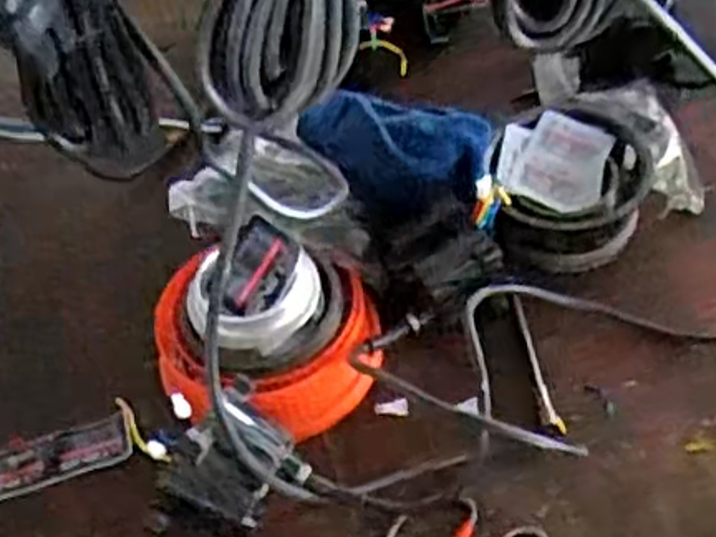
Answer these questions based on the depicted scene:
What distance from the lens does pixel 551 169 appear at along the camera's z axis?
2.626 ft

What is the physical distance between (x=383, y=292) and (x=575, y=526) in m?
0.225

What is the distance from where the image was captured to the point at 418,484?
27.55 inches

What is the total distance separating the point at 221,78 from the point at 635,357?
0.438m

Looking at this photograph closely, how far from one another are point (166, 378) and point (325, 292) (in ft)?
0.451

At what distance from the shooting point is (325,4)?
44.8cm

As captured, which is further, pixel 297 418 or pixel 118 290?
pixel 118 290

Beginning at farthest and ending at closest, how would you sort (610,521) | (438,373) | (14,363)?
(14,363), (438,373), (610,521)

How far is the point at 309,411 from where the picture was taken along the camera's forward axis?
0.710m

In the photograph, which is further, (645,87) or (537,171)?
(645,87)

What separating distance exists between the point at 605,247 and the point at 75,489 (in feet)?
1.424

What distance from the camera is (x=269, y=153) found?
31.19 inches

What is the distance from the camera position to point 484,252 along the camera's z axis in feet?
2.335

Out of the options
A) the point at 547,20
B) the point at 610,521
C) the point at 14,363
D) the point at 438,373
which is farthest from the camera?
the point at 14,363

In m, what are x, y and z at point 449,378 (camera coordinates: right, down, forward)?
(0.069, 0.082, 0.753)

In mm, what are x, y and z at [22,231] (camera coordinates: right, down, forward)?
(-291, -32, 890)

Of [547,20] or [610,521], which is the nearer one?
[547,20]

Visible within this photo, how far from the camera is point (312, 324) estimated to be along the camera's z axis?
728mm

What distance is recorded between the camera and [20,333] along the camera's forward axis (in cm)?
89.5

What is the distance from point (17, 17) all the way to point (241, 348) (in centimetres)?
38.8

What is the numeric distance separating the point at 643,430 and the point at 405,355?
18.2 centimetres

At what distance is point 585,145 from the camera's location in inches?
31.83

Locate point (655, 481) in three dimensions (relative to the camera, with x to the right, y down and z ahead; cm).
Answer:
(20.7, 14.8, 69.6)
